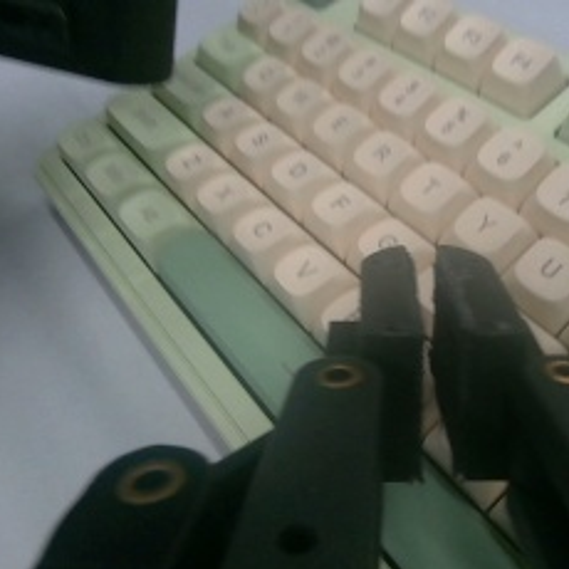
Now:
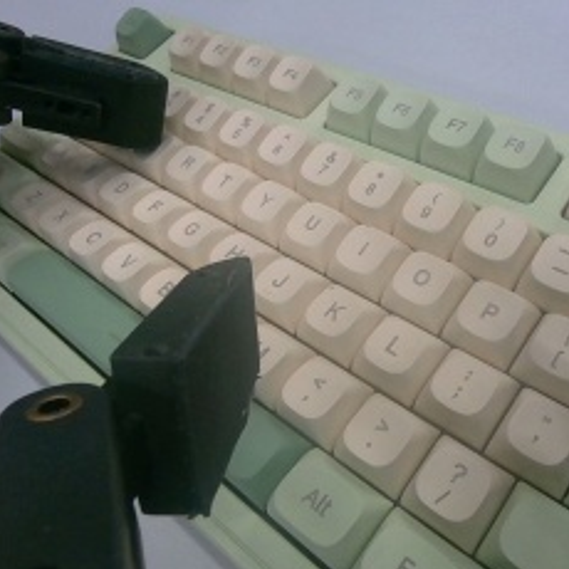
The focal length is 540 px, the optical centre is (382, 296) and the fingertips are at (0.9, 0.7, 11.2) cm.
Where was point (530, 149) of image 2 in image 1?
out of view
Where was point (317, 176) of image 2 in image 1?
[560, 207]
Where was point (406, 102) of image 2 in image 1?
out of view
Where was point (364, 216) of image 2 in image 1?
out of view
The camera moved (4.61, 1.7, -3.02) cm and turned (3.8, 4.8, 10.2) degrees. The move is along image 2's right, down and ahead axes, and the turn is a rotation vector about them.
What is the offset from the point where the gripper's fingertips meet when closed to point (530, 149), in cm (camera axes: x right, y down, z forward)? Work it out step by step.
Same point in image 1: out of view, so can't triangulate
Estimated depth ≈ 14.4 cm
Right of the camera = (x − centre x) × depth / focal length = (530 − 382) × 14.4 / 540 = 3.9 cm
Down from the camera = (y − centre y) × depth / focal length = (149 − 296) × 14.4 / 540 = -3.9 cm
From the fingertips = (right, down, depth) − fingertips = (3.9, -3.9, 14.4) − (0.9, 0.7, 11.2) = (3.0, -4.6, 3.2) cm
Would the fingertips close on that exact spot? no
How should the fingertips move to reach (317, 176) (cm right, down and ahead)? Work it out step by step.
Same point in image 1: (560, 207)
Lens distortion: small
With the camera's turn undone = (560, 207) rotated by (-3.8, -4.8, -10.2) degrees = (495, 220)
Shift in x = 495 − 317 = 178 px
Pixels from centre = 495 − 382 = 113 px
Depth = (focal length × move right − pixels from centre × move ahead) / shift = (540 × 4.61 − 113 × (-3.02)) / 178 = (2489.4 − (-341.26)) / 178 = 2830.66 / 178 = 15.9 cm
Right of the camera = (x − centre x) × depth / focal length = (317 − 382) × 15.9 / 540 = -1.9 cm
Down from the camera = (y − centre y) × depth / focal length = (176 − 296) × 15.9 / 540 = -3.5 cm
From the fingertips = (right, down, depth) − fingertips = (-1.9, -3.5, 15.9) − (0.9, 0.7, 11.2) = (-2.8, -4.2, 4.7) cm
Would the fingertips close on that exact spot? no
